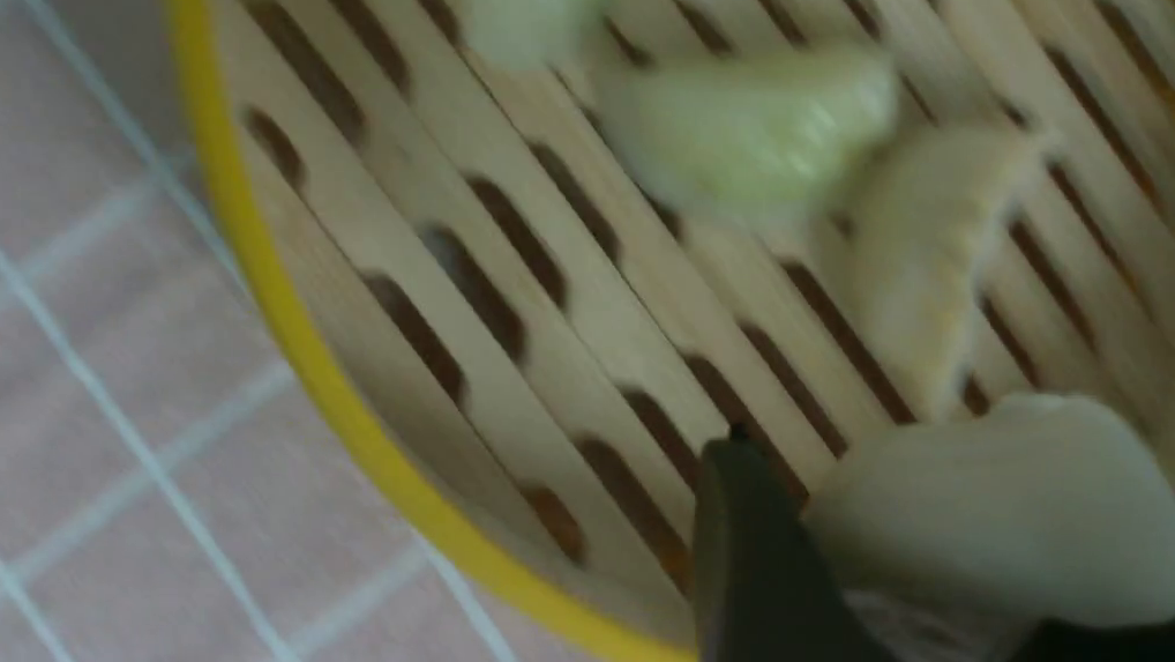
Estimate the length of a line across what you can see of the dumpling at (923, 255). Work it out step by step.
Real size ≈ 5.2 cm
Opposite edges: (883, 364), (972, 125)
Size in the image = sqrt((972 - 883)^2 + (364 - 125)^2) = 255 px
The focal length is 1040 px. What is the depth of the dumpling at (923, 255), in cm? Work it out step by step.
Distance from the camera = focal length * real size / size in the image = 1040 * 5.2 / 255 = 21.2 cm
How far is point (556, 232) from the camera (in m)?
0.211
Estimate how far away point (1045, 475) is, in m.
0.099
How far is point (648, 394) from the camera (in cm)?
21.1
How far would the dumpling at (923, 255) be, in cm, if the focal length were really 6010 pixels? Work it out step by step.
Distance from the camera = focal length * real size / size in the image = 6010 * 5.2 / 255 = 122.6 cm
